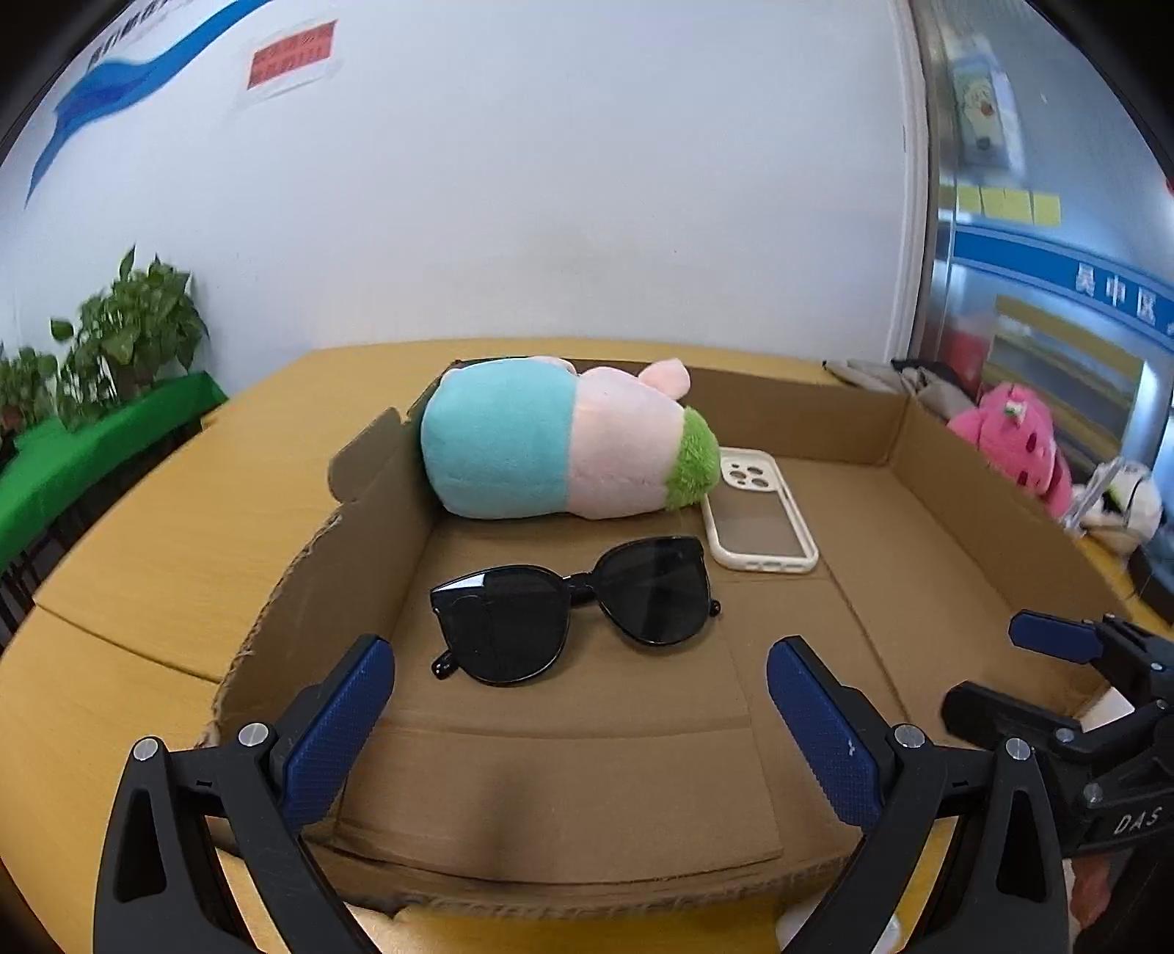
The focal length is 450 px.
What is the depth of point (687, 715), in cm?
17.9
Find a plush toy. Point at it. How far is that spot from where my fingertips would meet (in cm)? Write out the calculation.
Where the fingertips would meet: at (579, 623), depth ≈ 13.1 cm
Plush toy: at (515, 435), depth ≈ 23.3 cm
Forward = object depth − fingertip depth = 23.3 − 13.1 = 10.2 cm
Right of the fingertips ≈ -3.4 cm
Down from the fingertips ≈ -7.2 cm
Distance = √(forward² + right² + down²) = √(10.2² + (-3.4)² + (-7.2)²) = 12.9 cm
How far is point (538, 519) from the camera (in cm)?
29.2
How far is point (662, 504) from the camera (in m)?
0.276
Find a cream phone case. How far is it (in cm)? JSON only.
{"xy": [756, 528], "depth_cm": 29.9}
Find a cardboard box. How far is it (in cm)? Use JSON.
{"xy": [633, 776], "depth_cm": 15.4}
